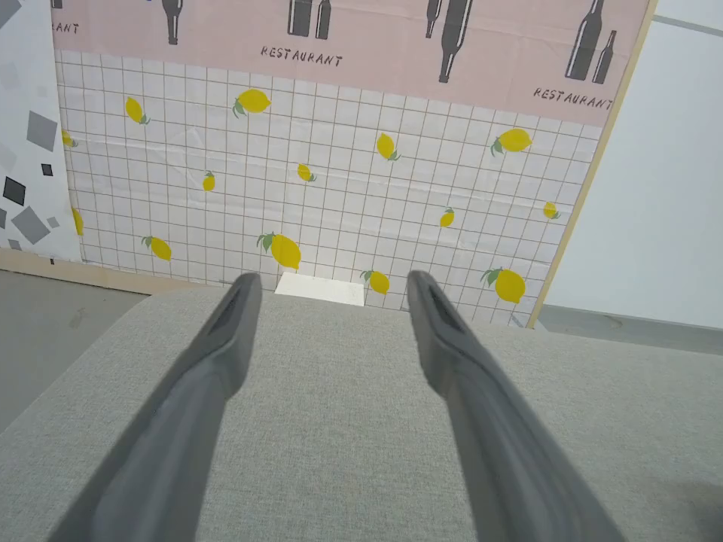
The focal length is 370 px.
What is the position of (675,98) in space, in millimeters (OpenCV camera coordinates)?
(803, -442, 987)

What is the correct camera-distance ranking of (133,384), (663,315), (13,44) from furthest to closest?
(663,315) → (13,44) → (133,384)

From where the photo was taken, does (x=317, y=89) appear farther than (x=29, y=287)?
No

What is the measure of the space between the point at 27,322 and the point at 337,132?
0.938 meters

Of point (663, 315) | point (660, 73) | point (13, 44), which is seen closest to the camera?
point (13, 44)

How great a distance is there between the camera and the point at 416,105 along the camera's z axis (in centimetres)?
83.0

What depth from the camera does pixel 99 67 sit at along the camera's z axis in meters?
0.760

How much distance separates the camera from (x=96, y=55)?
0.749m

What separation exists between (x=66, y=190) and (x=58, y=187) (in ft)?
0.074

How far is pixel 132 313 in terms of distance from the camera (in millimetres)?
404

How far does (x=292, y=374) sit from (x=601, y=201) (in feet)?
3.599

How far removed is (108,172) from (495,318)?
109.6 centimetres

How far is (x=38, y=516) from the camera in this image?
0.635ft

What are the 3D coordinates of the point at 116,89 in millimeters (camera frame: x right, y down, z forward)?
(-572, -426, 784)

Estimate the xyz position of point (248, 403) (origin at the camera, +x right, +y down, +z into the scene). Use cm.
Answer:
(-9.3, 11.0, 30.2)

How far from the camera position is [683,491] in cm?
29.3

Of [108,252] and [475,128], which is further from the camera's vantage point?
[108,252]

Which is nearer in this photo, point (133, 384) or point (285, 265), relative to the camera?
point (133, 384)

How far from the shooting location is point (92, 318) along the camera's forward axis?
3.042 feet

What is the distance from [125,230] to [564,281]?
1.303 meters

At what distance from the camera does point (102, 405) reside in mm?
275

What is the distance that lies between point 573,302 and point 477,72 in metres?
0.801

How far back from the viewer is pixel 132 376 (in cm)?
30.9
